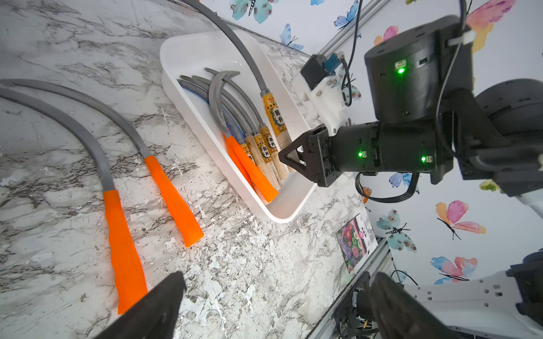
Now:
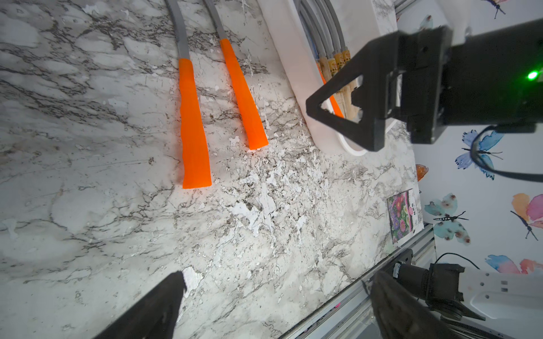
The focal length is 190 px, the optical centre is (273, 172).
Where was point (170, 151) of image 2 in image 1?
[103, 279]
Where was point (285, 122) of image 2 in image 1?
[221, 204]
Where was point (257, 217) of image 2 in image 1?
[203, 307]
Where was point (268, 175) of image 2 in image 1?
[210, 261]
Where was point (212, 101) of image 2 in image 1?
[142, 215]
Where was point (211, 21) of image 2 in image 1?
[133, 144]
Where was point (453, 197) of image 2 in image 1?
[395, 211]
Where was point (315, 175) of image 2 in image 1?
[258, 241]
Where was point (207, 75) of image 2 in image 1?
[135, 193]
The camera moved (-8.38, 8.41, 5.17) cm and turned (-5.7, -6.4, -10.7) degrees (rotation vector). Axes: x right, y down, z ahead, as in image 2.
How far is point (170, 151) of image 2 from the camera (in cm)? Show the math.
In image 1: (103, 279)
Lens distortion: small, but non-square pixels can throw off triangulation
Depth ≈ 21.7 cm
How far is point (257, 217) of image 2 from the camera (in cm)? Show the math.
In image 1: (203, 307)
Lens distortion: small, but non-square pixels can throw off triangulation
Depth ≈ 27.4 cm
